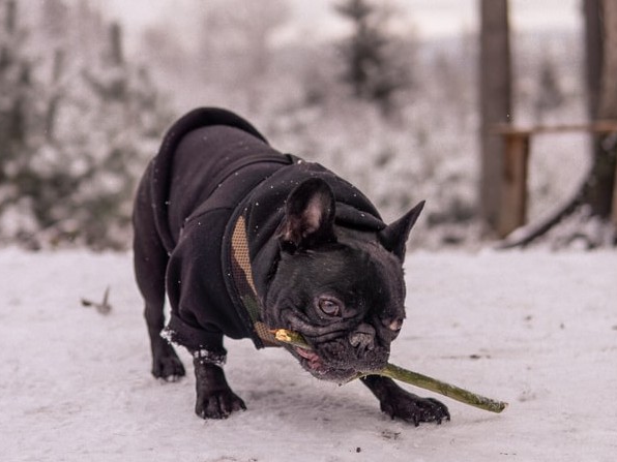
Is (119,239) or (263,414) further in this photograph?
(119,239)

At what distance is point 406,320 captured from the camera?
14.1 ft

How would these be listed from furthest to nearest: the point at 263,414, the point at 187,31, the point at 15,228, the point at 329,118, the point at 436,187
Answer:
the point at 187,31 → the point at 329,118 → the point at 436,187 → the point at 15,228 → the point at 263,414

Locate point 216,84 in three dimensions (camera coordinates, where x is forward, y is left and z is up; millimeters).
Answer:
(40916, 4196, 6733)

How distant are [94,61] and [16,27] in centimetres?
225

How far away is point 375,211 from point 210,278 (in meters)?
0.57

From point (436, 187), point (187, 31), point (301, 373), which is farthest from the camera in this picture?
point (187, 31)

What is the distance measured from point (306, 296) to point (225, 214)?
1.96 feet

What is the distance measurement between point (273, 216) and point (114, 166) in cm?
892

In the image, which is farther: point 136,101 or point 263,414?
point 136,101

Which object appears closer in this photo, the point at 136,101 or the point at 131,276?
the point at 131,276

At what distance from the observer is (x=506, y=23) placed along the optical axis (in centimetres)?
1196

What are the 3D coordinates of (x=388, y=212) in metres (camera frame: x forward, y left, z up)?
(15.44, -1.38, 0.32)

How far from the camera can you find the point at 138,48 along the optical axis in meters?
15.3

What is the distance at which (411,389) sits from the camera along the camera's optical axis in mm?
3232

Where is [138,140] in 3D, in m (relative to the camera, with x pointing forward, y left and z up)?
(12.10, 2.31, 1.23)

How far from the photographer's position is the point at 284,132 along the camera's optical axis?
1703 cm

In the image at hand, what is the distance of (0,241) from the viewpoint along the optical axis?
33.7 feet

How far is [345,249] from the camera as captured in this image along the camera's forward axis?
8.00ft

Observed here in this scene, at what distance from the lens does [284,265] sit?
251cm

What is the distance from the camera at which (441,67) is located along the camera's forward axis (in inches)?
2386

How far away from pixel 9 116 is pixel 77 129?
80 centimetres

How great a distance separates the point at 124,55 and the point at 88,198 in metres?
2.69
